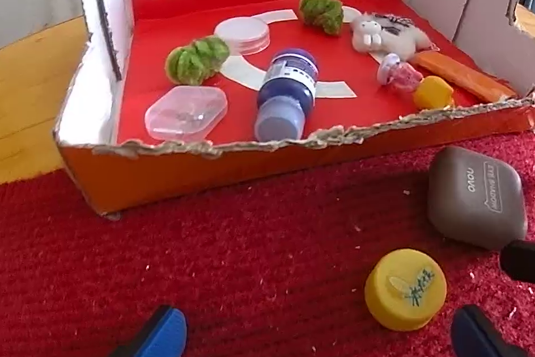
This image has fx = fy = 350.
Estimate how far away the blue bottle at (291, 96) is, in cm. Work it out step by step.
Real size: about 2.6 cm
Edges: (258, 92), (315, 100)
Apparent size = sqrt((315 - 258)^2 + (100 - 92)^2) = 58 px
Depth = focal length * real size / apparent size = 350 * 2.6 / 58 = 15.7 cm
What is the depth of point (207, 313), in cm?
11.7
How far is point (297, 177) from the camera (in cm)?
15.7
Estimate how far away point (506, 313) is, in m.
0.128
